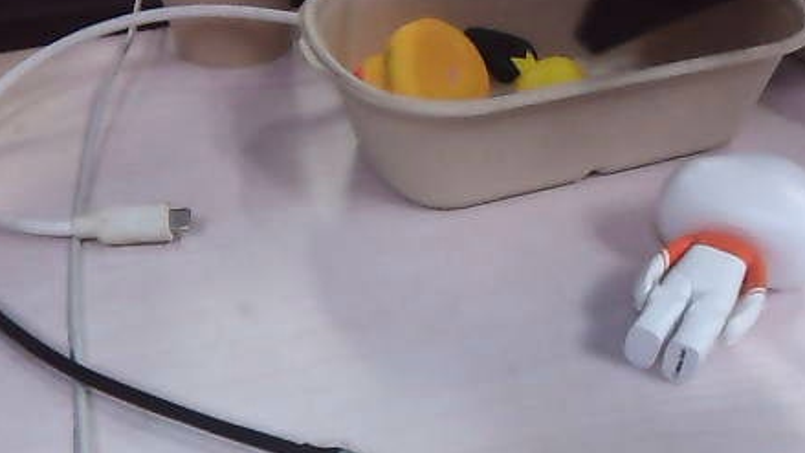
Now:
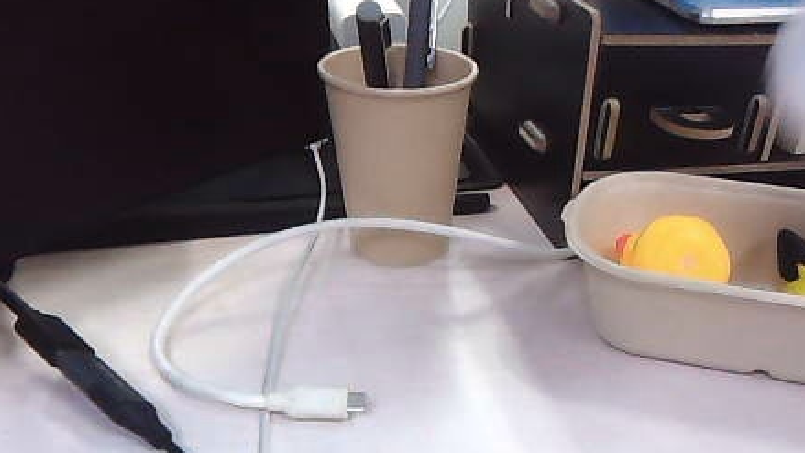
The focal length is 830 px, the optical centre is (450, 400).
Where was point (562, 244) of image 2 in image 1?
hidden
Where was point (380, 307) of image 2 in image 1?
[211, 114]
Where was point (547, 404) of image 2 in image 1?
[403, 207]
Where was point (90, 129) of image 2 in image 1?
out of view
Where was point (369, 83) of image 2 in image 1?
out of view
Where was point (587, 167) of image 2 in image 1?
out of view
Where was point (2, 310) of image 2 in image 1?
out of view
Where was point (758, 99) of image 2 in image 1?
out of view
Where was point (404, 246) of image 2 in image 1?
[234, 41]
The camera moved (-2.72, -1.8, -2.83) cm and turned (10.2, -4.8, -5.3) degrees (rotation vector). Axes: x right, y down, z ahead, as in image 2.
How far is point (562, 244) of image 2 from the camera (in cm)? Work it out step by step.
Match in image 1: hidden, so can't triangulate
Depth ≈ 44.7 cm
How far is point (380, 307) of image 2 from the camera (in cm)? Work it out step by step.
Match in image 1: (211, 114)
Lens distortion: small
Without the rotation = (211, 114) rotated by (-10.2, 4.8, 5.3) degrees = (313, 259)
Disparity in x = 313 - 380 = -67 px
Pixels from centre = 313 - 450 = -137 px
Depth = (focal length * move right - pixels from centre * move ahead) / disparity = (830 * (-2.72) - (-137) * (-2.83)) / (-67) = (-2257.6 - 387.71) / (-67) = -2645.31 / (-67) = 39.5 cm
